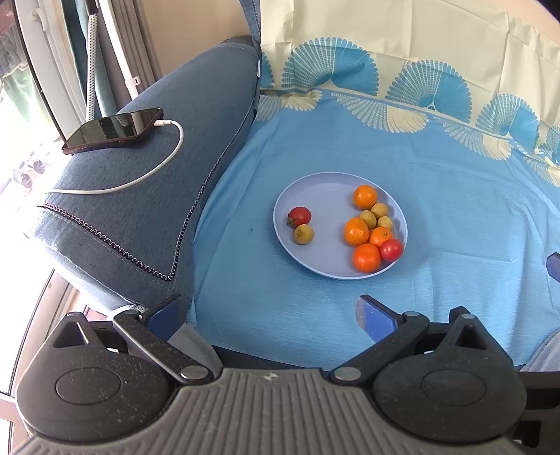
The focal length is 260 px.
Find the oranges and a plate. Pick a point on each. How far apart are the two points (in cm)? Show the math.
Oranges: pixel (356, 231), depth ≈ 33.6 cm
Plate: pixel (308, 266), depth ≈ 31.5 cm
Gap across the image ≈ 8.1 cm
Depth gap = 33.6 - 31.5 = 2.1 cm
Straight-line distance = √(gap across the image² + depth gap²) = √(8.1² + 2.1²) = 8.4 cm
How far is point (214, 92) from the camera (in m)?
0.420
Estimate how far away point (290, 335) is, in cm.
29.0
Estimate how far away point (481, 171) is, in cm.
43.9
